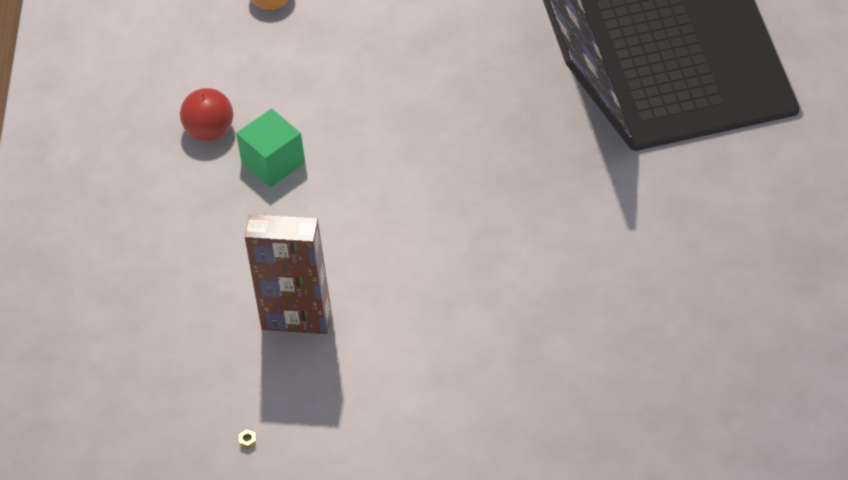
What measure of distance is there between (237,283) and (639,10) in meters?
0.69

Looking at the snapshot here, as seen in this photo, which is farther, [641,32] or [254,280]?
[641,32]

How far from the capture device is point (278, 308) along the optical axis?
3.60 metres

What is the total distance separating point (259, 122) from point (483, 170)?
0.986ft

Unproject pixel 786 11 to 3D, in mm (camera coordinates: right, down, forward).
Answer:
(494, -311, 3926)

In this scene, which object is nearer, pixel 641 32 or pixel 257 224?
pixel 257 224

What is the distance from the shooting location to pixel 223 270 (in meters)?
3.71

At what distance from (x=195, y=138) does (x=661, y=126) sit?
24.31 inches

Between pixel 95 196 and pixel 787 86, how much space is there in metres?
0.93

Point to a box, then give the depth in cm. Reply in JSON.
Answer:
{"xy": [288, 273], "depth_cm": 354.3}

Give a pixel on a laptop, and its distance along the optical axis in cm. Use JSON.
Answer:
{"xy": [673, 66], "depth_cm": 386.0}

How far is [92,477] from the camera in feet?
11.55

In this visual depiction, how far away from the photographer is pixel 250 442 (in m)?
3.52

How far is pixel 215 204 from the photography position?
3.78 metres

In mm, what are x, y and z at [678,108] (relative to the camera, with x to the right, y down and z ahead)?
(337, -174, 3813)

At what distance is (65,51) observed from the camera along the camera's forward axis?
3.97 m

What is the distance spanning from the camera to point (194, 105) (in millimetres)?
3804

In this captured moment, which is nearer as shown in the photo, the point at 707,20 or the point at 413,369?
the point at 413,369

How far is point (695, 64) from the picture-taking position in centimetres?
385.9
